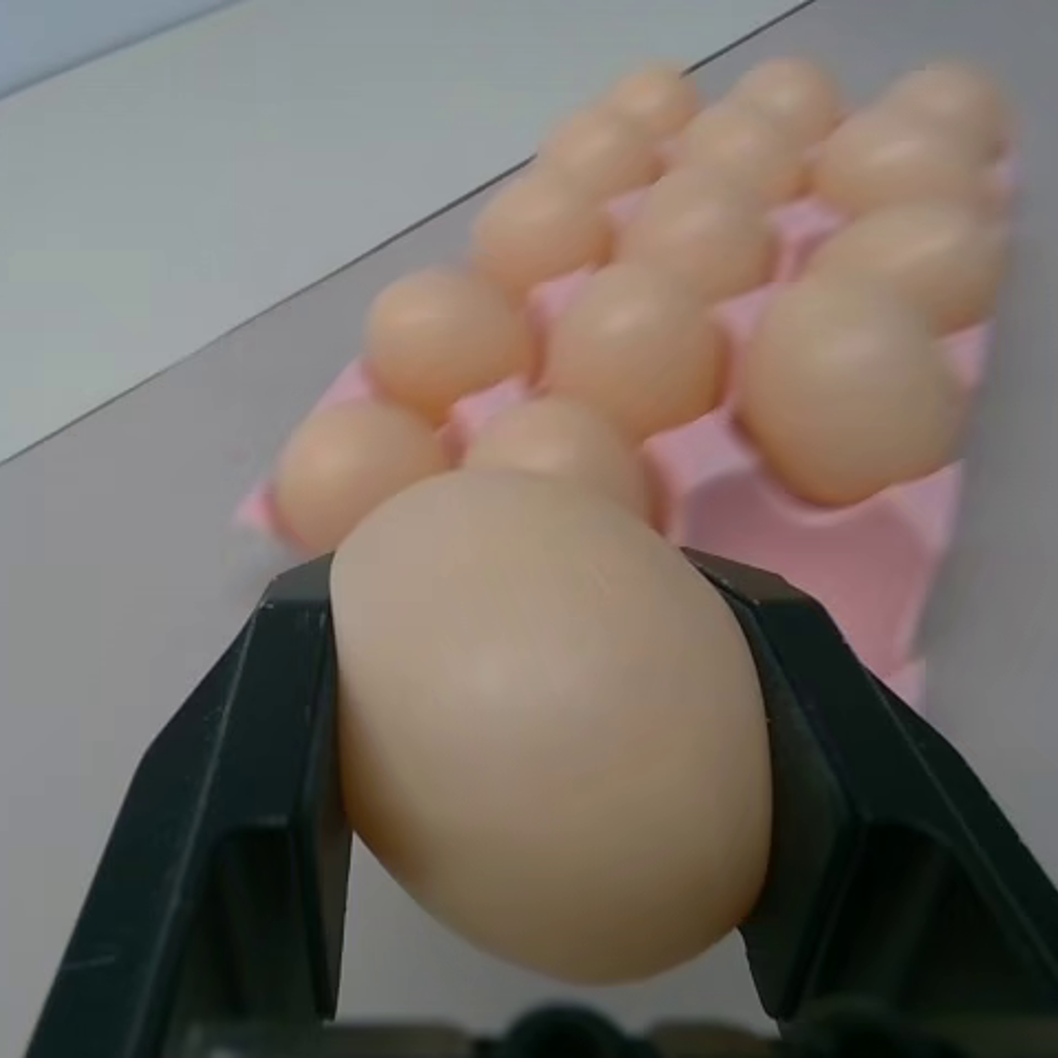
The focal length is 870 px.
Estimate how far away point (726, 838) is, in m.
0.067
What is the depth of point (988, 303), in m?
0.180
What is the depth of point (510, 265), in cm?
21.8
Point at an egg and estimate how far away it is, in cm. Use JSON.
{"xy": [851, 397], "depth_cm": 15.5}
